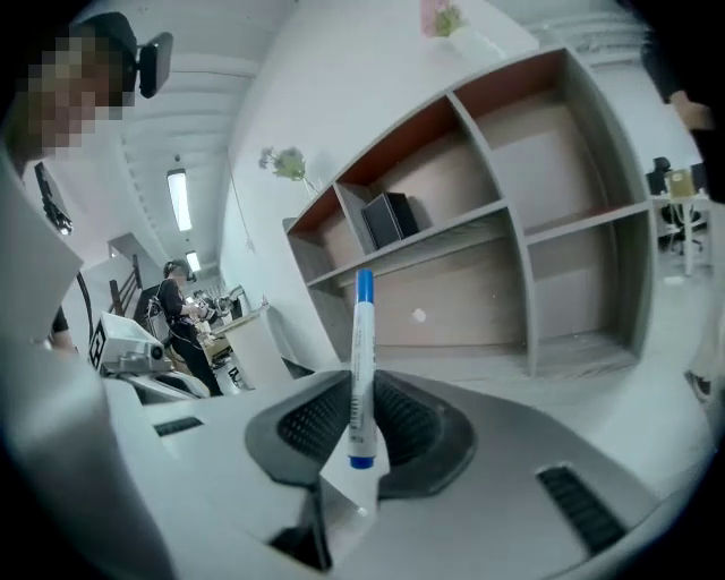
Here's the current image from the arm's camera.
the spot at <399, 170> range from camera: 36 cm
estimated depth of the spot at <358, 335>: 12 cm
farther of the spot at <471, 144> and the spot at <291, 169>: the spot at <291, 169>
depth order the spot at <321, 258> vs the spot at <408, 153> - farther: the spot at <321, 258>
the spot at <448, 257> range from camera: 37 cm
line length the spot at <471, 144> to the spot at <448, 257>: 25 cm
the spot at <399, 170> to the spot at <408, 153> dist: 5 cm
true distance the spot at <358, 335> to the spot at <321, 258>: 55 cm
